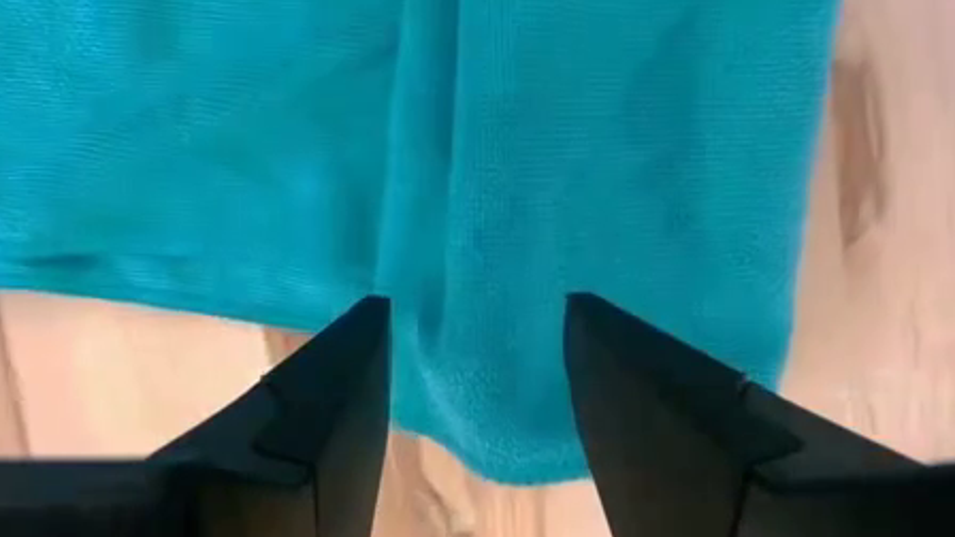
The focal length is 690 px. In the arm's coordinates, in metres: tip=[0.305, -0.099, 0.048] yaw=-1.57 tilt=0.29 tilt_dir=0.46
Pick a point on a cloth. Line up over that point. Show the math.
Cloth: pixel (282, 67)
Where the gripper would land: (495, 285)
Offset right in the picture: about -0.050 m
Offset up in the picture: about 0.048 m
Picture right, in the arm's axes = (cos(yaw), sin(yaw)) = (cos(-1.57), sin(-1.57)) = (0.001, -1.000)
Picture up, in the arm's axes = (-sin(yaw), cos(yaw)) = (1.000, 0.001)
Move = offset right * picture right + offset up * picture up = -0.050 * (0.001, -1.000) + 0.048 * (1.000, 0.001) = (0.048, 0.050) m
Target = tip + move = (0.305, -0.099) + (0.048, 0.050) = (0.353, -0.049) m
Distance to move = sqrt(0.048^2 + 0.050^2) = 0.069 m
Lined up already (within 0.02 m)? 0.069 >= 0.02, so no
